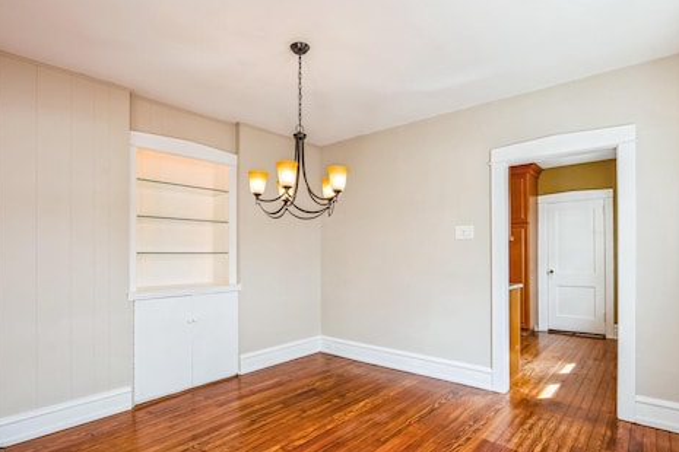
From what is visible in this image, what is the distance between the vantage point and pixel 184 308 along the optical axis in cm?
356

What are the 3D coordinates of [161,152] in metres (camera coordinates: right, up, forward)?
(-1.69, 0.68, 3.59)

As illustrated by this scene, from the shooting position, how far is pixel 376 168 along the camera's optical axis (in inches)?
181

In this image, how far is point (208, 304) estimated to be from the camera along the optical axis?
3759 millimetres

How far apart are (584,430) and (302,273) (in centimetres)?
320

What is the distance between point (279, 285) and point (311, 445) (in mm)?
2241

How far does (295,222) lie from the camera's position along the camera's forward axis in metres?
4.75

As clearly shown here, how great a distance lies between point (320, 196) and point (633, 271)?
10.9ft

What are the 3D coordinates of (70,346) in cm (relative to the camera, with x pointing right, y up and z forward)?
(-210, -94, 280)

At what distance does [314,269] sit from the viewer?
4.97 m

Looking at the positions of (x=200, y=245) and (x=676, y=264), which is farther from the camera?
(x=200, y=245)

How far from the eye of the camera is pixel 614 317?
5.81 metres

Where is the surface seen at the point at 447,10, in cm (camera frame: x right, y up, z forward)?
(63, 125, 240)

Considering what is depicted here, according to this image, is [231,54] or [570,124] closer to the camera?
[231,54]

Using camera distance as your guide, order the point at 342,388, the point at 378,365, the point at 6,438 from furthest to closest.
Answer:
1. the point at 378,365
2. the point at 342,388
3. the point at 6,438

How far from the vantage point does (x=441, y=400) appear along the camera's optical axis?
131 inches

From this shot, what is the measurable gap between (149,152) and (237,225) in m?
1.10

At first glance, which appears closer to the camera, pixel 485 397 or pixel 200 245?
pixel 485 397

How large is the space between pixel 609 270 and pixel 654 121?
12.4 ft

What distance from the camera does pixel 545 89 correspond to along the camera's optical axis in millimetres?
3481

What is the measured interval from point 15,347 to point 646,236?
15.3 feet

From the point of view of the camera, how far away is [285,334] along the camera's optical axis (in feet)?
14.8

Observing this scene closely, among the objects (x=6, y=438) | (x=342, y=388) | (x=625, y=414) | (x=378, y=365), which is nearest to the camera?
(x=6, y=438)
